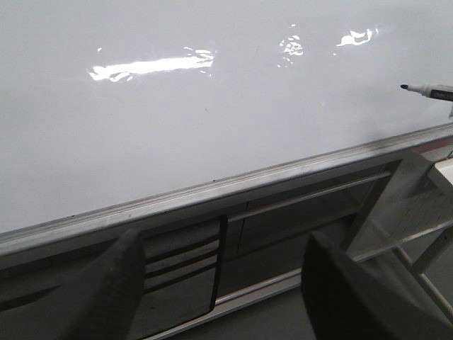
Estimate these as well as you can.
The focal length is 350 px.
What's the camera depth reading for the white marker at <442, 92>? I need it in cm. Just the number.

34.1

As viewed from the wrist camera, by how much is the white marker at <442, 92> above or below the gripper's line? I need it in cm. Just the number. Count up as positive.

+1.0

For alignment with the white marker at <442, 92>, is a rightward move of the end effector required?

yes

